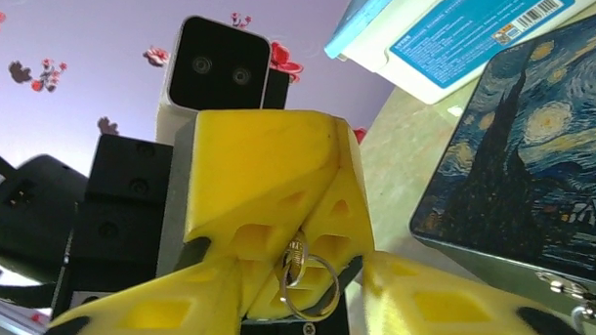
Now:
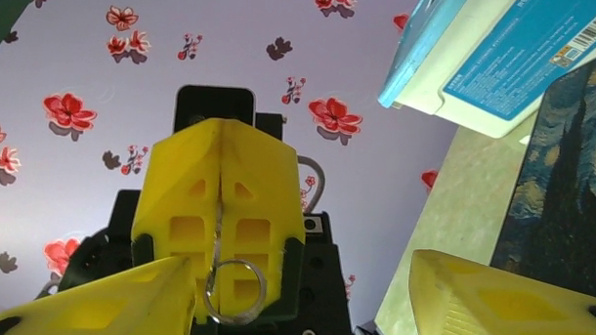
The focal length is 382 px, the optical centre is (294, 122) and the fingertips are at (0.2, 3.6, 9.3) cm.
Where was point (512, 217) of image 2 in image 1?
[440, 174]
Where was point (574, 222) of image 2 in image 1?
[499, 182]
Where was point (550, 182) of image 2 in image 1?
[481, 144]
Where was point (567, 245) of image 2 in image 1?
[488, 202]
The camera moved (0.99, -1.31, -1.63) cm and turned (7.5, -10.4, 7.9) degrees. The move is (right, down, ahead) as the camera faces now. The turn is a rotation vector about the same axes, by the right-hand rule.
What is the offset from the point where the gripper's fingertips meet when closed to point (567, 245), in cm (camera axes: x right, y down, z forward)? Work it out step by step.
Match in image 1: (488, 202)
Lens distortion: small
Corrected for the turn = (488, 202) rotated by (-7.5, 10.4, -7.9) degrees = (609, 232)
Parallax in x = 609 − 567 = 42 px
Pixels from centre = 609 − 294 = 315 px
Depth = (focal length × move right − pixels from centre × move ahead) ÷ parallax = (382 × 0.99 − 315 × (-1.63)) ÷ 42 = (378.18 − (-513.45)) ÷ 42 = 891.63 ÷ 42 = 21.2 cm
Right of the camera ≈ 15.3 cm
Down from the camera ≈ 6.9 cm
From the fingertips = (right, down, depth) − fingertips = (15.3, 6.9, 21.2) − (0.2, 3.6, 9.3) = (15.1, 3.3, 11.9) cm
Between the fingers? no
